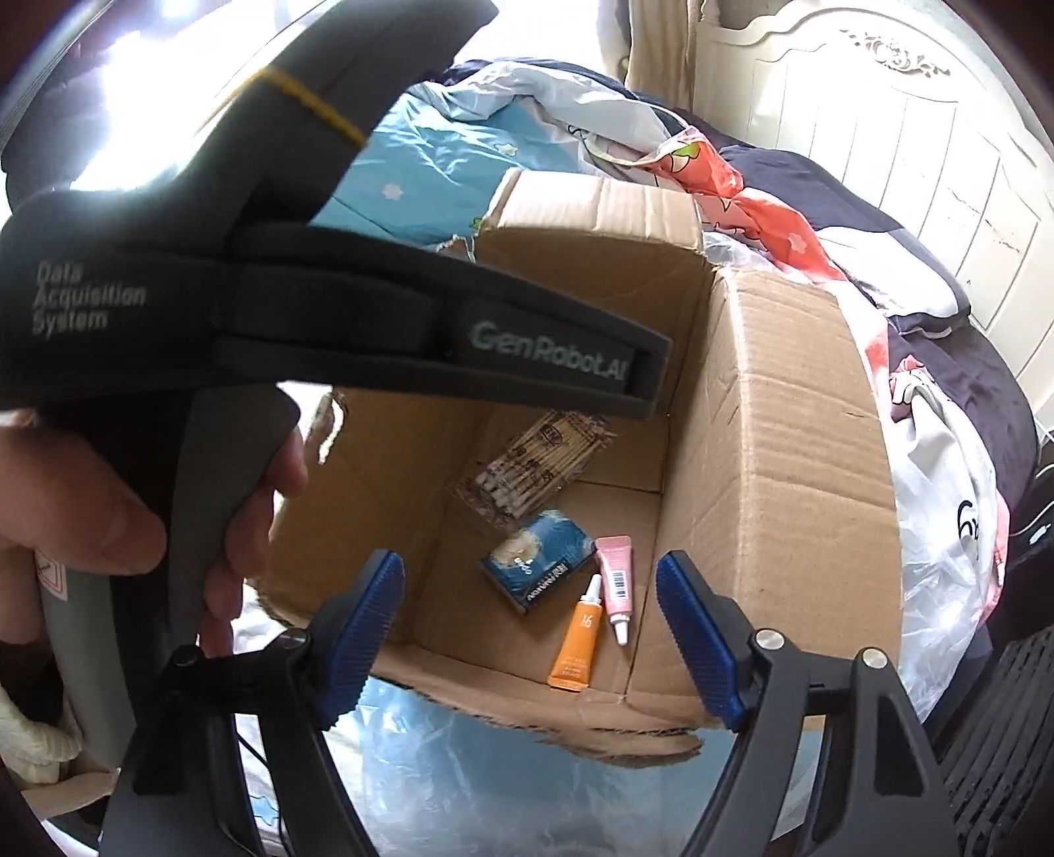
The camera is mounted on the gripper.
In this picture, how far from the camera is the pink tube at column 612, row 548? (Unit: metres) 0.269m.
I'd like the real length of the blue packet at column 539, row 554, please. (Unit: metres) 0.065m.
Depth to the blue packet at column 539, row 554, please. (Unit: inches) 9.9in.
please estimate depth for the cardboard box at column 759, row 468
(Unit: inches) 5.1in.
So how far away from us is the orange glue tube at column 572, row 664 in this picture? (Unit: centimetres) 22.5cm.
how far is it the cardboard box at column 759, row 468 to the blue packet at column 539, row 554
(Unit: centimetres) 15.5cm.
